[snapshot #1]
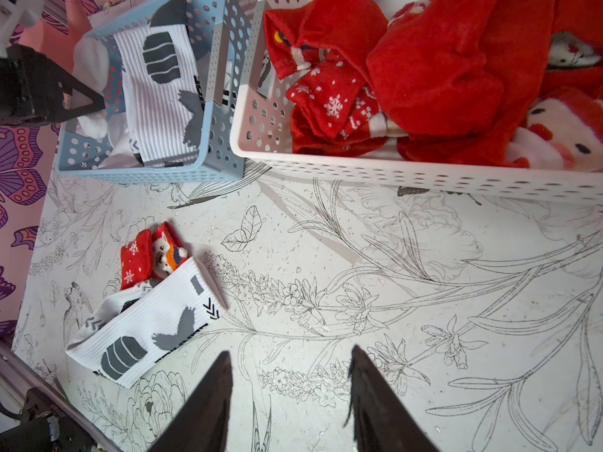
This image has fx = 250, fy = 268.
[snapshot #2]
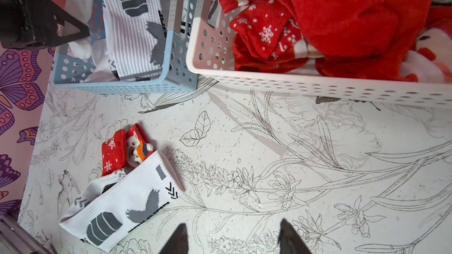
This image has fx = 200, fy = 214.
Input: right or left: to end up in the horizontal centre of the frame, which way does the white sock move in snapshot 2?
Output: right
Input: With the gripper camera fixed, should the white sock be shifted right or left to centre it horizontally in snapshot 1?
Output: right
